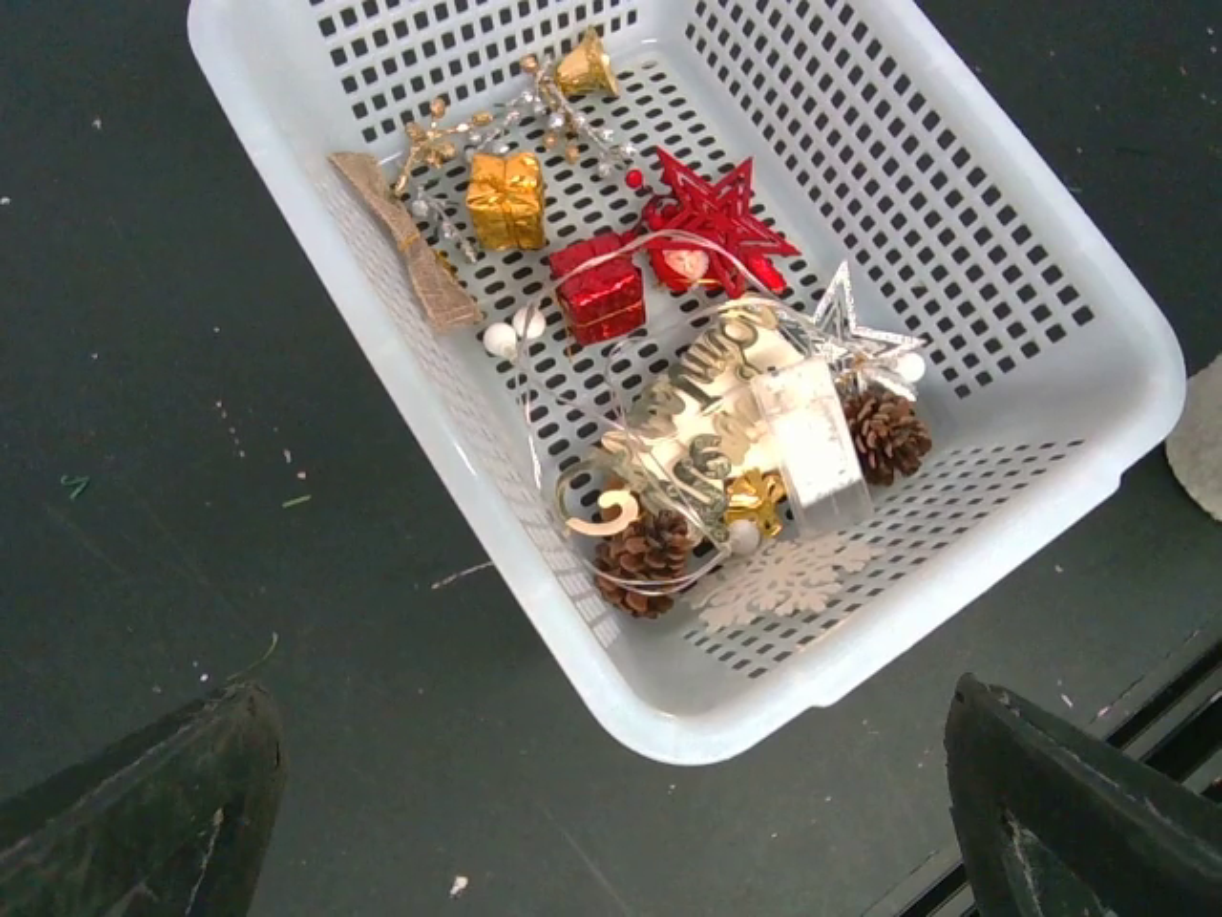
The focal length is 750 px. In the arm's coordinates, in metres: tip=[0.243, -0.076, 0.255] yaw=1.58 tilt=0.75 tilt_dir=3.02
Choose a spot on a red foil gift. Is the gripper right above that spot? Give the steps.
Red foil gift: at (604, 297)
Where the gripper would land: (558, 699)
Gap right in the image ≈ 0.014 m
Gap up in the image ≈ 0.170 m
Image right, in the arm's axes = (cos(yaw), sin(yaw)) = (cos(1.58), sin(1.58)) = (-0.009, 1.000)
Image up, in the arm's axes = (-sin(yaw), cos(yaw)) = (-1.000, -0.009)
Move = gap right × image right + gap up × image up = 0.014 × (-0.009, 1.000) + 0.170 × (-1.000, -0.009) = (-0.170, 0.012) m
Target = tip + move = (0.243, -0.076) + (-0.170, 0.012) = (0.073, -0.064) m
Length of the move = √((-0.170)² + 0.012²) = 0.170 m
Lined up (within 0.02 m)? 0.170 ≥ 0.02, so no
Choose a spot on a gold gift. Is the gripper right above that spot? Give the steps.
Gold gift: at (506, 182)
Where the gripper would land: (558, 699)
Gap right in the image ≈ -0.031 m
Gap up in the image ≈ 0.226 m
Image right, in the arm's axes = (cos(yaw), sin(yaw)) = (cos(1.58), sin(1.58)) = (-0.009, 1.000)
Image up, in the arm's axes = (-sin(yaw), cos(yaw)) = (-1.000, -0.009)
Move = gap right × image right + gap up × image up = -0.031 × (-0.009, 1.000) + 0.226 × (-1.000, -0.009) = (-0.226, -0.033) m
Target = tip + move = (0.243, -0.076) + (-0.226, -0.033) = (0.017, -0.109) m
Length of the move = √((-0.226)² + (-0.033)²) = 0.228 m
Lined up (within 0.02 m)? 0.228 ≥ 0.02, so no
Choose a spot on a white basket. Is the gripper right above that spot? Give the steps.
White basket: at (892, 167)
Where the gripper would land: (558, 699)
Gap right in the image ≈ 0.146 m
Gap up in the image ≈ 0.236 m
Image right, in the arm's axes = (cos(yaw), sin(yaw)) = (cos(1.58), sin(1.58)) = (-0.009, 1.000)
Image up, in the arm's axes = (-sin(yaw), cos(yaw)) = (-1.000, -0.009)
Move = gap right × image right + gap up × image up = 0.146 × (-0.009, 1.000) + 0.236 × (-1.000, -0.009) = (-0.237, 0.144) m
Target = tip + move = (0.243, -0.076) + (-0.237, 0.144) = (0.006, 0.068) m
Length of the move = √((-0.237)² + 0.144²) = 0.277 m
Lined up (within 0.02 m)? 0.277 ≥ 0.02, so no
